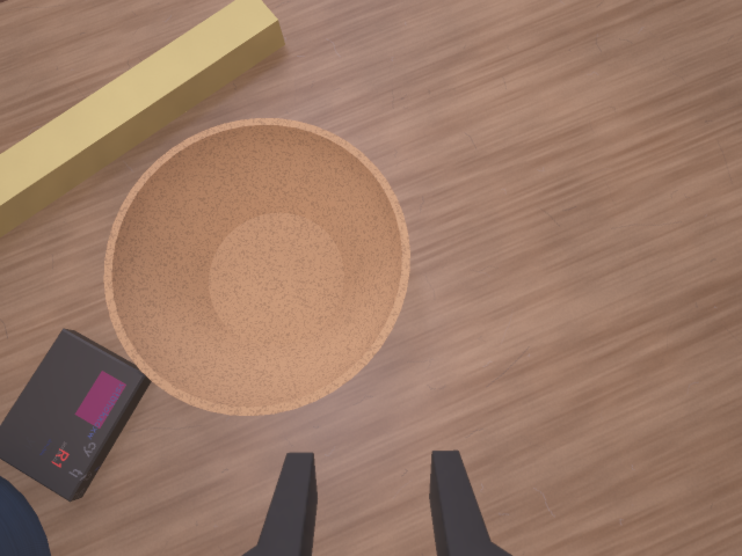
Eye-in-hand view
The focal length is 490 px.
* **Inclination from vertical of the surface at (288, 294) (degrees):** 90 deg
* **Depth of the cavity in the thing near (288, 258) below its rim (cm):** 3.3cm
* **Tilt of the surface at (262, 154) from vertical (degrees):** 34 deg
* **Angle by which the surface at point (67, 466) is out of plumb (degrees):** 90 deg
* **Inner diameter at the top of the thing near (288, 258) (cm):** 10.5cm
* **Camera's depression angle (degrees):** 77 deg
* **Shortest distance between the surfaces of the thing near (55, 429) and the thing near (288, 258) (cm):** 2.2cm
